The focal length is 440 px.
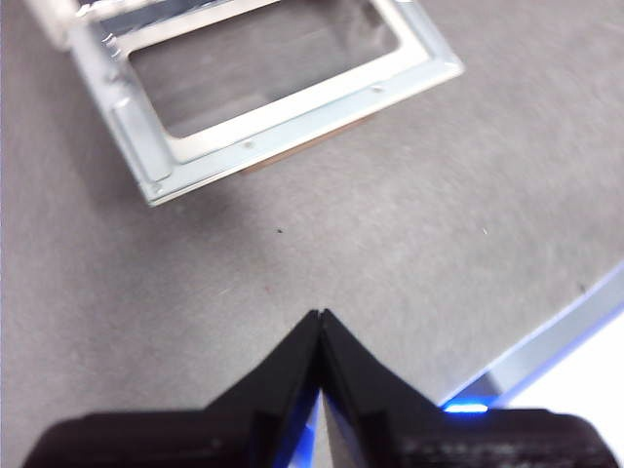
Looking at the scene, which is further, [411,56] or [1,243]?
[411,56]

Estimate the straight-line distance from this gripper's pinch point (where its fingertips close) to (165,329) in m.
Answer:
0.246

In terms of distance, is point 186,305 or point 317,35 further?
point 317,35

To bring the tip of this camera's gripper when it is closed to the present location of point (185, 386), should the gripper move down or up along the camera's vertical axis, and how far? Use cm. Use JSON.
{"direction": "down", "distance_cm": 8.2}

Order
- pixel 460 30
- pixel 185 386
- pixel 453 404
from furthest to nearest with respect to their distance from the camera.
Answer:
pixel 460 30 → pixel 453 404 → pixel 185 386

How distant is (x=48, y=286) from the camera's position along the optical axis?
0.332 meters

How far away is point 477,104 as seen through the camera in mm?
440

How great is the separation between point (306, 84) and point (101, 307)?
26.1 cm

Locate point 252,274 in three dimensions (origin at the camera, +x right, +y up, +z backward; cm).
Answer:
(-5.4, -3.2, -35.7)

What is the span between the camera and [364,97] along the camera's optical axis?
0.370m

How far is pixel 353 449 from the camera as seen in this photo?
0.079m

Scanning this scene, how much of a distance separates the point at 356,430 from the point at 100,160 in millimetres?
359

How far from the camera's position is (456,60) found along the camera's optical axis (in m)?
0.393

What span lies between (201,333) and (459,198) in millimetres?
254

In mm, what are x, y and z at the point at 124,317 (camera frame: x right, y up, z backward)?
(-146, -62, -333)

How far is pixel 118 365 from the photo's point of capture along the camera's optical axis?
0.323 meters

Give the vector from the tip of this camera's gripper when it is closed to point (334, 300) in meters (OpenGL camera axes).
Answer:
(0.012, -0.025, -0.239)

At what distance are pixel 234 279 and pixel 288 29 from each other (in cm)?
24.9

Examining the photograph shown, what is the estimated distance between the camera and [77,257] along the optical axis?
13.42 inches

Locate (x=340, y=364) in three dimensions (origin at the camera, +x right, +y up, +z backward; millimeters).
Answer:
(5, -28, -95)

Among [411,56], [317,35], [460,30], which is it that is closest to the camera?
[411,56]

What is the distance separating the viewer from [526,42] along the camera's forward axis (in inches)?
18.57

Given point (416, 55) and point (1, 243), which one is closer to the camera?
point (1, 243)

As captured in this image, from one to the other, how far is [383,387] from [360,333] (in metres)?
0.277

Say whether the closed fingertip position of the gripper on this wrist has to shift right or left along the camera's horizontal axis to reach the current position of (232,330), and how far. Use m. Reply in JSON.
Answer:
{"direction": "left", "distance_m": 0.068}

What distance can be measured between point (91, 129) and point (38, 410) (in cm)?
22.1

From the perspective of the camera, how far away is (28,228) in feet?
1.121
